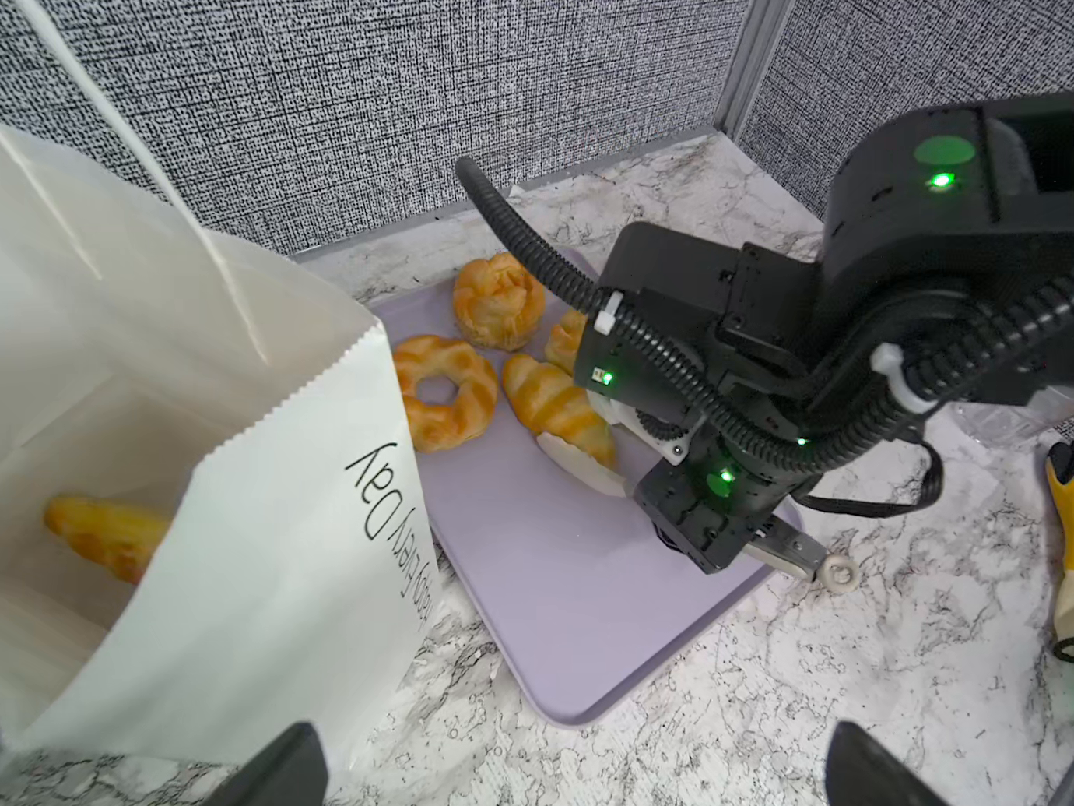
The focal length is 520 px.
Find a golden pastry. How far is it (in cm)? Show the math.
Position in the image: (550, 405)
Endpoints: (506, 363), (614, 464)
Apparent span = √((614 - 506)² + (464 - 363)²) = 148 px
Actual span ≈ 12.2 cm
Distance = focal length · actual span / apparent span = 520 · 12.2 / 148 = 42.9 cm
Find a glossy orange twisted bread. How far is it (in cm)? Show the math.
Position in the image: (441, 424)
Endpoints: (437, 336), (462, 443)
Apparent span = √((462 - 437)² + (443 - 336)²) = 110 px
Actual span ≈ 9.6 cm
Distance = focal length · actual span / apparent span = 520 · 9.6 / 110 = 45.4 cm
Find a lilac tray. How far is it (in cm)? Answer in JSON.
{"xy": [591, 603], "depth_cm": 38.8}
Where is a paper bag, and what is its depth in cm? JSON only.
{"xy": [31, 350], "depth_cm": 25.5}
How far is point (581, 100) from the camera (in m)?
0.618
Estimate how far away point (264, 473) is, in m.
0.130
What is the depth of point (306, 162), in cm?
48.7
